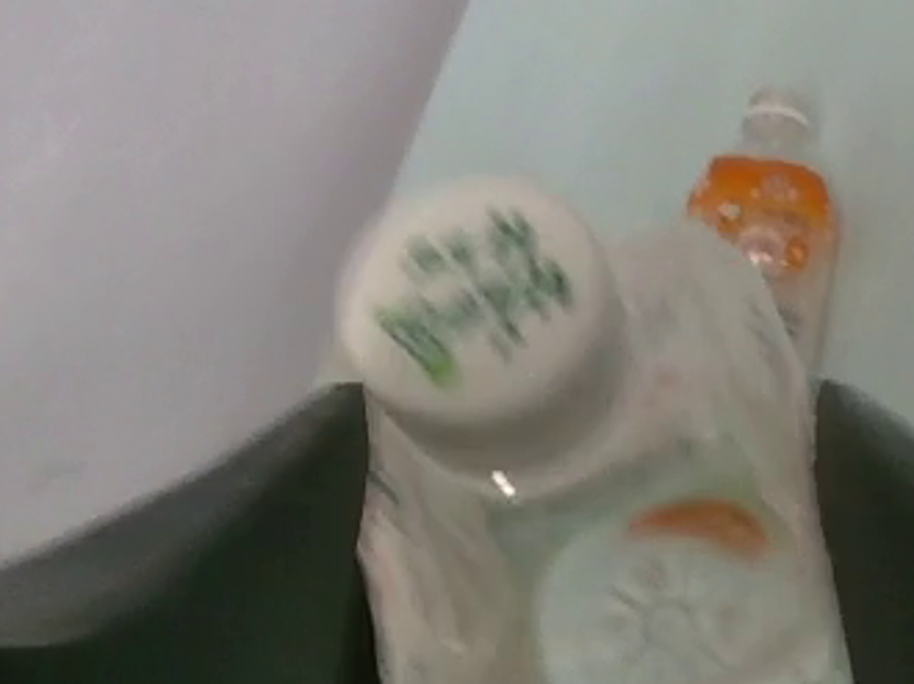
To slide the white cap at pixel (x=477, y=303) away from the orange bottle at pixel (x=760, y=192), which way should I push it, right or left, from the camera's view? Format: JSON
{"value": "left"}
From the wrist camera's view, which side of the orange bottle at pixel (x=760, y=192) faces away from the gripper: left or right? Format: JSON
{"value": "right"}
For which would a laser rangefinder at the camera measure a longer light flight time: the white cap at pixel (x=477, y=303) or the orange bottle at pixel (x=760, y=192)? Format: JSON
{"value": "the orange bottle"}
Compared with the white cap at pixel (x=477, y=303), does the orange bottle at pixel (x=760, y=192) need the focus ring turned more toward minimum focus? Format: JSON
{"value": "no"}
